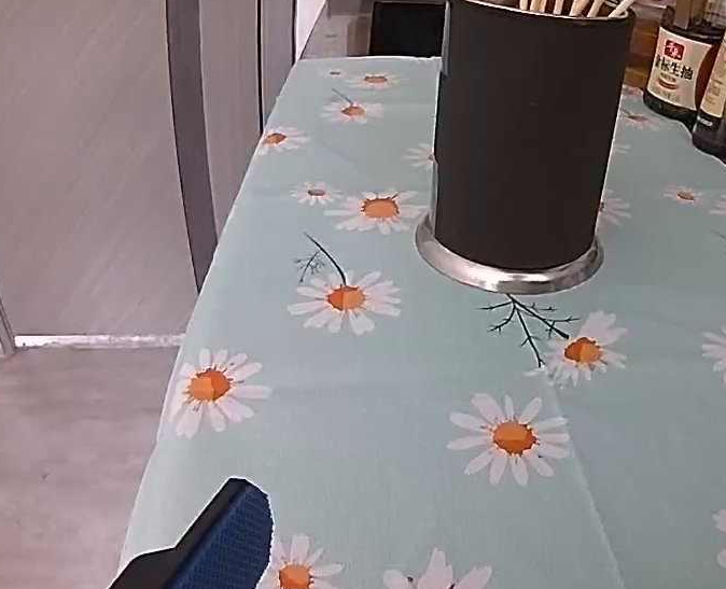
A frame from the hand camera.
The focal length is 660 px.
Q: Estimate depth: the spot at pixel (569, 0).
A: Approximately 37.1 cm.
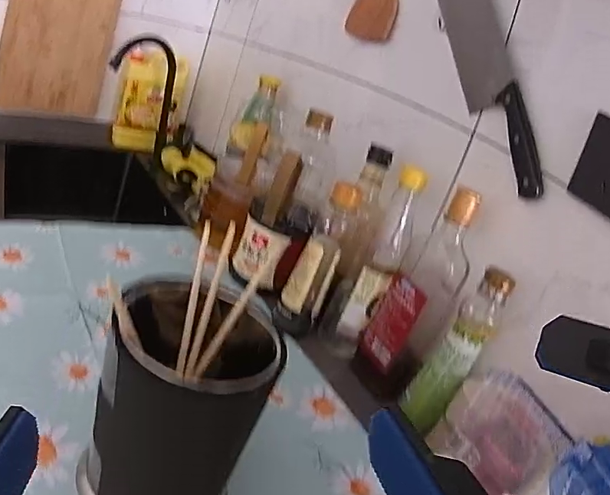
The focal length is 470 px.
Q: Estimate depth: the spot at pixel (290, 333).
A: Approximately 59.1 cm.
